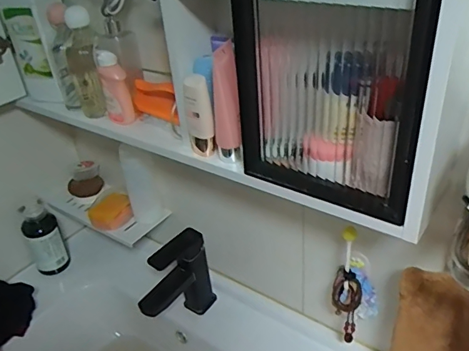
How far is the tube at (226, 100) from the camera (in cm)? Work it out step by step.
Edge pixels: (223, 42), (229, 163)
Actual size: about 15.1 cm
Size in pixels = sqrt((229 - 223)^2 + (163 - 42)^2) = 121 px
Focal length: about 450 px
Depth = focal length * actual size / size in pixels = 450 * 15.1 / 121 = 56.2 cm
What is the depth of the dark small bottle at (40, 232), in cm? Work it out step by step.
Edge pixels: (30, 202), (57, 273)
Actual size: about 16.4 cm
Size in pixels = sqrt((57 - 30)^2 + (273 - 202)^2) = 76 px
Depth = focal length * actual size / size in pixels = 450 * 16.4 / 76 = 97.1 cm
